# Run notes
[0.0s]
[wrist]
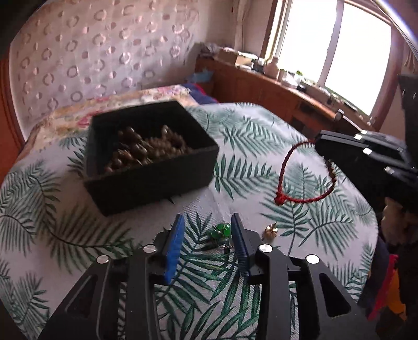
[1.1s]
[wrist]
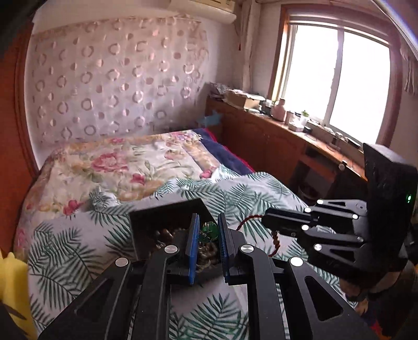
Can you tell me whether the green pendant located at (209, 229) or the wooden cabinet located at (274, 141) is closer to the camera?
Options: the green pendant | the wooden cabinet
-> the green pendant
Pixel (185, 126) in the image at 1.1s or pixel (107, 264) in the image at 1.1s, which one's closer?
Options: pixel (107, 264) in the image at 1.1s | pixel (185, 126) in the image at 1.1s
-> pixel (107, 264) in the image at 1.1s
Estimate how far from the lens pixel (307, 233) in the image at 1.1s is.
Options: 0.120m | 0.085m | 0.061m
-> 0.120m
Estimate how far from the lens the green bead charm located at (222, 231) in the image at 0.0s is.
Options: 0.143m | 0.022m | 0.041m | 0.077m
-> 0.143m
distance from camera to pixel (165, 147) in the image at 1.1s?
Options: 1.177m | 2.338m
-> 1.177m
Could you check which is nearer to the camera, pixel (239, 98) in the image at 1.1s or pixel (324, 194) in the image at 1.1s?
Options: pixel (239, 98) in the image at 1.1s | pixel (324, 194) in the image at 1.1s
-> pixel (324, 194) in the image at 1.1s
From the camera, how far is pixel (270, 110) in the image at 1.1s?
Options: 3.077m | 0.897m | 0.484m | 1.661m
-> 1.661m
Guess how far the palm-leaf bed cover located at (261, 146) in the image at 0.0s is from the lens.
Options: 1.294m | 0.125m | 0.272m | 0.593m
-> 0.272m
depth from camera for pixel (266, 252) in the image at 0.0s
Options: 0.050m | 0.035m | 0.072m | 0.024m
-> 0.072m
